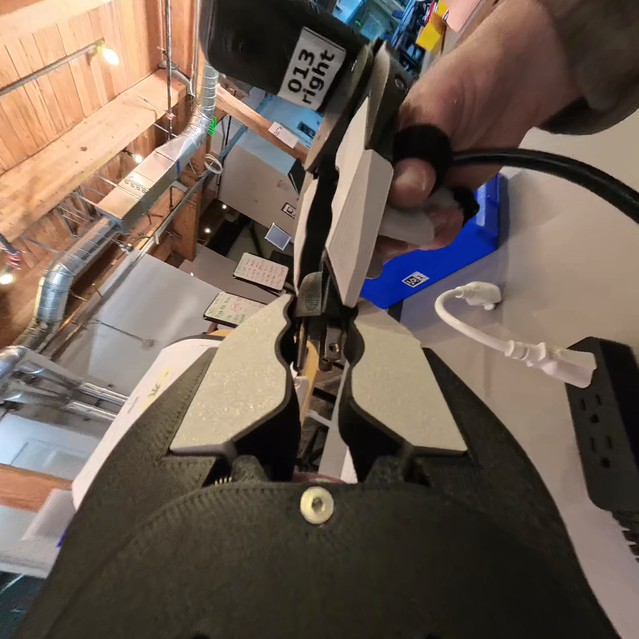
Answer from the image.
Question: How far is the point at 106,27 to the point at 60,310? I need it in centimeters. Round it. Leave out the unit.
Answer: 287

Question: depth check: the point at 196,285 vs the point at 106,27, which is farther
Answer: point at 196,285

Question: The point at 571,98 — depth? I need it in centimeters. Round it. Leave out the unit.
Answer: 16

